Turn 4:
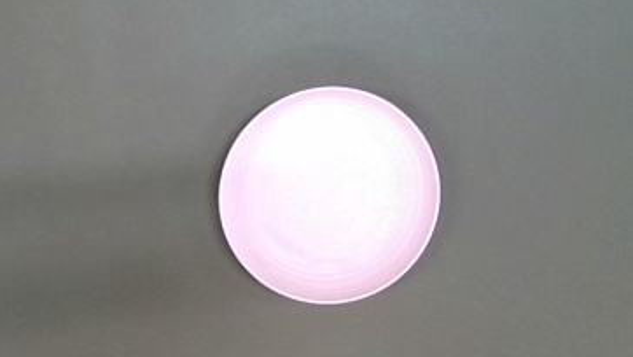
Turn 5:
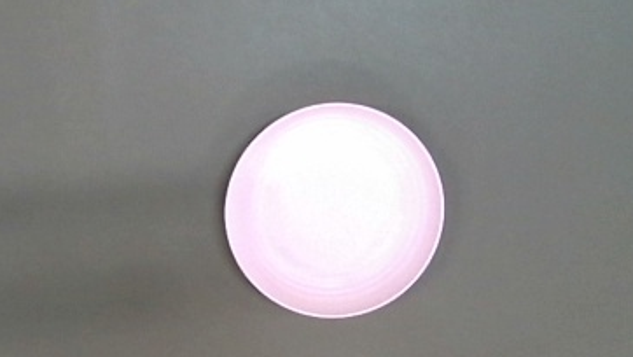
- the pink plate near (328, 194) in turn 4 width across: 20 cm
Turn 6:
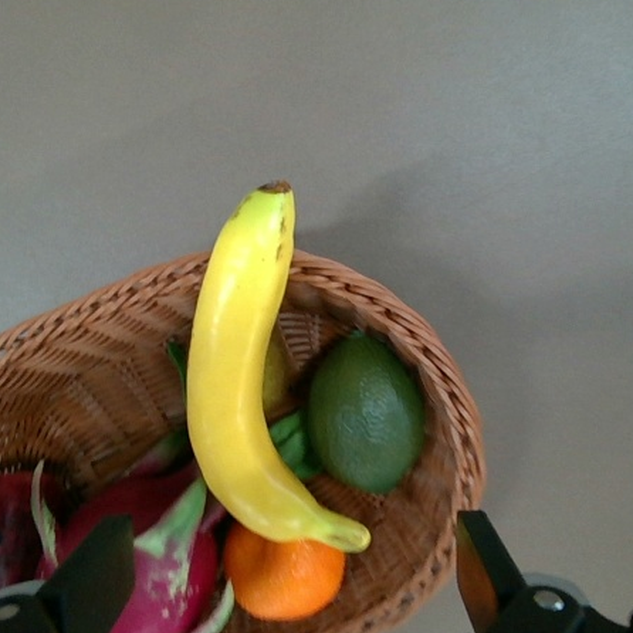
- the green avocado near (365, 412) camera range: 28 cm
